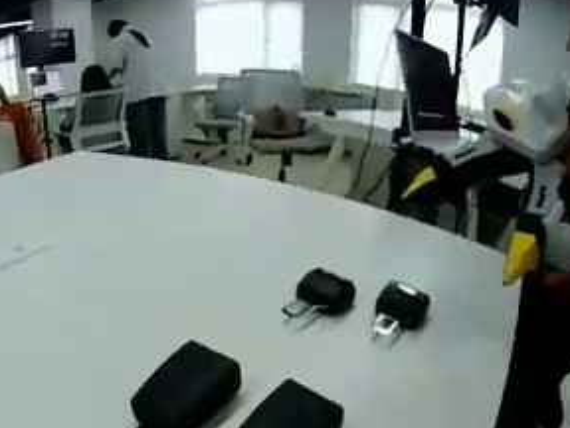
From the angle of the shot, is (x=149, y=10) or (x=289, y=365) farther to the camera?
(x=149, y=10)

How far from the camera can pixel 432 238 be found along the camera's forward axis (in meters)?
0.710

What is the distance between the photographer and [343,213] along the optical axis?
2.493 ft

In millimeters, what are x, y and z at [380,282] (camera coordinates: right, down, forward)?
(125, 82, 528)

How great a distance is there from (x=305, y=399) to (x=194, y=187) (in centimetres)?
60.0

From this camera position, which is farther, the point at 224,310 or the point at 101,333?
the point at 224,310

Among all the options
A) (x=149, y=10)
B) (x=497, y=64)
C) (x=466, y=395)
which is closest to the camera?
(x=466, y=395)

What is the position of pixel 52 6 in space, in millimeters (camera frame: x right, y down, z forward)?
(-2885, -3112, 4678)

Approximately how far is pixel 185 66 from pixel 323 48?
1.852 metres

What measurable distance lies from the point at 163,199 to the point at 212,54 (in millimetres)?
4775

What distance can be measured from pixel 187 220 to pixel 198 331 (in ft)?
0.936

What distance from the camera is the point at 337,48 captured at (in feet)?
14.407

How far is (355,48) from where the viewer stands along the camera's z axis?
430.6cm

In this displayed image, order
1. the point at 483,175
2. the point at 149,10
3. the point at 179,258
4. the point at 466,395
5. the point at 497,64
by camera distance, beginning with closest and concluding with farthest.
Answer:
the point at 466,395, the point at 483,175, the point at 179,258, the point at 497,64, the point at 149,10

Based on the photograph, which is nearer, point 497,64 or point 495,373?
point 495,373

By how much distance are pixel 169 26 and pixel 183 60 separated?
0.569 meters

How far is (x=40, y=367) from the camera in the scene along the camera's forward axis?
0.292 m

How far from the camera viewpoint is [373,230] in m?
0.697

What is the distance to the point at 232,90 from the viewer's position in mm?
3807

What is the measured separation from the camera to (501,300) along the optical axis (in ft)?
1.798

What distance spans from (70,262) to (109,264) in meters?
0.054

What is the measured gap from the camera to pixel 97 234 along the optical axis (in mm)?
558

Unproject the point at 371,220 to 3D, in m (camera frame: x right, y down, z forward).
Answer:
(0.153, 0.007, 0.740)
